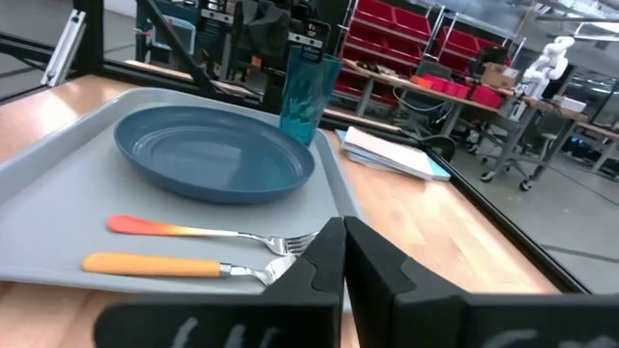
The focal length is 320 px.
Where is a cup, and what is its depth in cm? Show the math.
Location: (310, 76)
Edges: (284, 88), (326, 103)
Apparent size = sqrt((326 - 284)^2 + (103 - 88)^2) = 45 px
Real size: about 7.2 cm
Distance = focal length * real size / apparent size = 320 * 7.2 / 45 = 51.2 cm
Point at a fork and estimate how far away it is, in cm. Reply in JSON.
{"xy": [123, 223], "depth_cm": 27.3}
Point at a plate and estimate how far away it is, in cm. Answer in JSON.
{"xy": [209, 154], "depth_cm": 42.1}
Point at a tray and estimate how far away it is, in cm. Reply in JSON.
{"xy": [72, 184], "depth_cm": 30.4}
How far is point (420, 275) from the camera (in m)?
0.065
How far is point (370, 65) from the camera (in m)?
3.396
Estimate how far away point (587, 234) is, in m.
2.793
